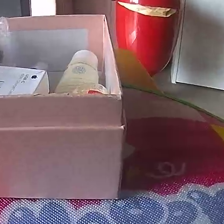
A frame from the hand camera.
Measured from the camera, the white carton seen at 2,83 is 9.0 in away.
Between the pale bottle seen at 81,73 and the spot at 177,138, the lens is nearest to the spot at 177,138.
Of the red bin seen at 145,15 and the spot at 139,72, the more distant from the viewpoint is the red bin seen at 145,15.
The spot at 161,185 has a depth from the camera of 7.5 in.
The real-world distance between the red bin seen at 145,15 and the white carton seen at 2,83 is approximately 36.8 in.
Measured from the camera, the spot at 101,48 is 12.9 in away.
The pale bottle seen at 81,73 and the spot at 52,193 are 5.4 in apart.
